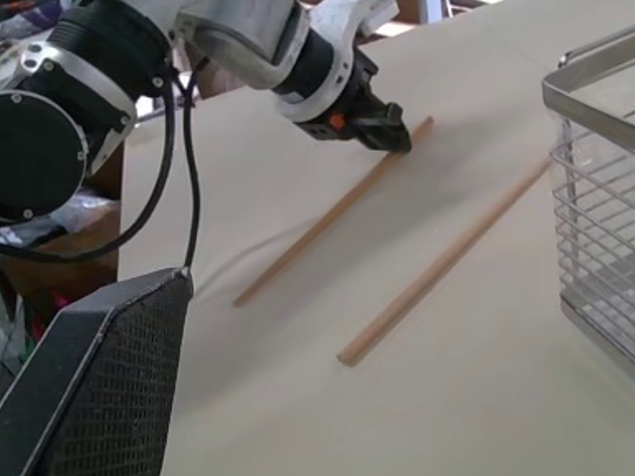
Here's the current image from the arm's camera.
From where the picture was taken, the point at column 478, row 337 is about 34.3 cm away.
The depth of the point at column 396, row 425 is 31.2 cm.
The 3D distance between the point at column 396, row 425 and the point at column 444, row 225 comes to 16.0 cm.
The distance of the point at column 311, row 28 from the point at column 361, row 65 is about 5.2 cm.
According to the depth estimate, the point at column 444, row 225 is 43.0 cm from the camera.
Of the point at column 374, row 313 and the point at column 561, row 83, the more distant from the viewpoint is the point at column 374, row 313.
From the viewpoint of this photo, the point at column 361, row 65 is 46.3 cm away.
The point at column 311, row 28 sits 42.7 cm from the camera.
